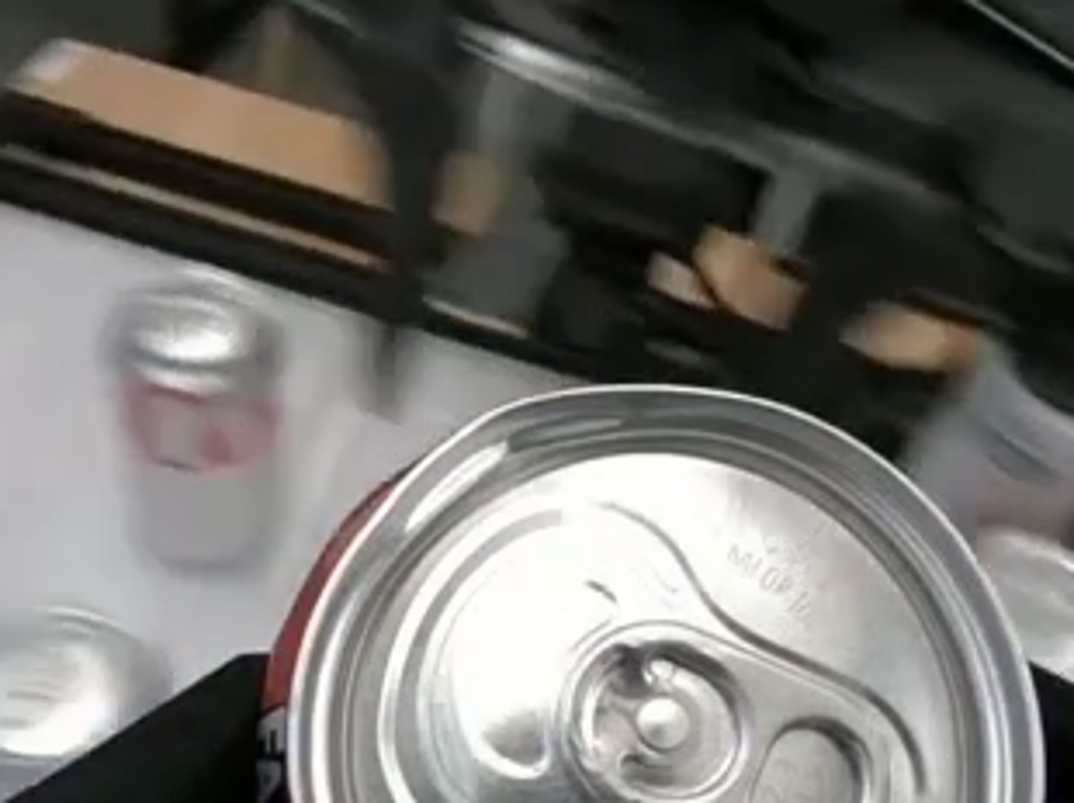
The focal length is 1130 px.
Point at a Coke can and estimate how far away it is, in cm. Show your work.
Position in the image: (653, 759)
Edge pixels: (261, 752), (1037, 752)
Size in pixels = 1037 - 261 = 776 px
Actual size ~ 5.9 cm
Distance from the camera = focal length * actual size / size in pixels = 1130 * 5.9 / 776 = 8.6 cm
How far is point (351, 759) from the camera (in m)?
0.08
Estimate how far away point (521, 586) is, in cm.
9.0
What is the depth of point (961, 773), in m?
0.09
